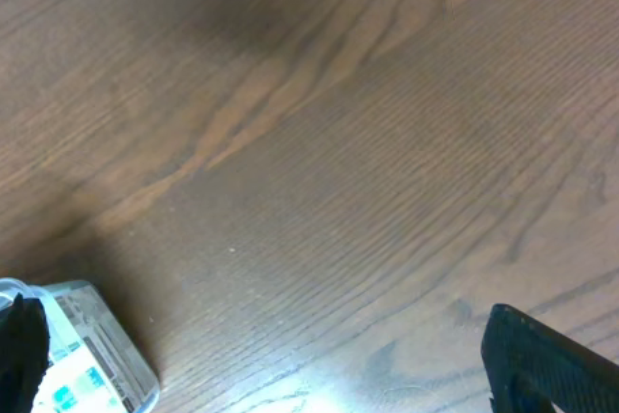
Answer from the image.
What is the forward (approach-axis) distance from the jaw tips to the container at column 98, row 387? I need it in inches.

4.8 in

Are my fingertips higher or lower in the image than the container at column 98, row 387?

higher

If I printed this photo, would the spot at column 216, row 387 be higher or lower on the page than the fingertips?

lower

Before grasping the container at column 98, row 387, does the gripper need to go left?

yep

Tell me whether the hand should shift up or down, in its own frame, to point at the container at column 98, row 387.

down

